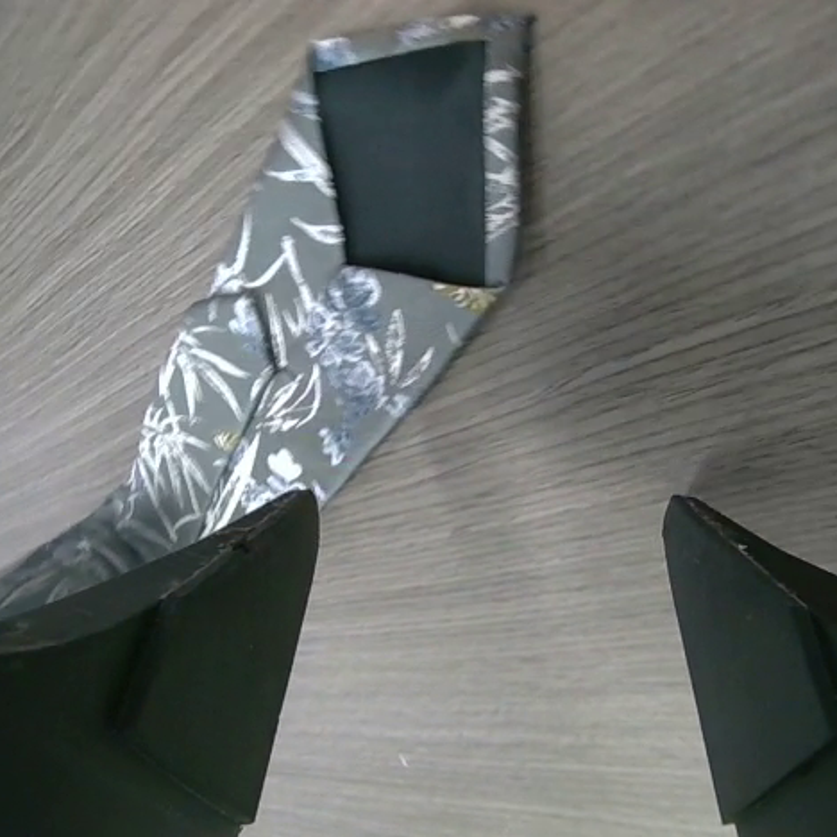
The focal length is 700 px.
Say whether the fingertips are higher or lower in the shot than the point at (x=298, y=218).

lower

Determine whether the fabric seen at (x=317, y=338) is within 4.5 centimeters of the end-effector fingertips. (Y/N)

N

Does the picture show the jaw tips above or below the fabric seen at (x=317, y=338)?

below

